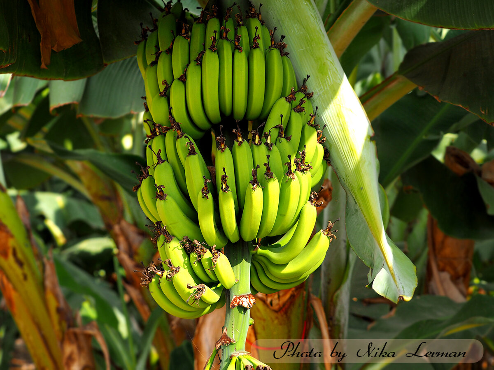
| depth to the dry brown leaf at pixel <460, 162> | 168.3 cm |
| the curved banana at pixel <211, 80> z-depth | 101.5 cm |
| depth to the spot at pixel <182, 299> | 96.5 cm |
| the spot at pixel <331, 84> distance from lens | 102.9 cm |
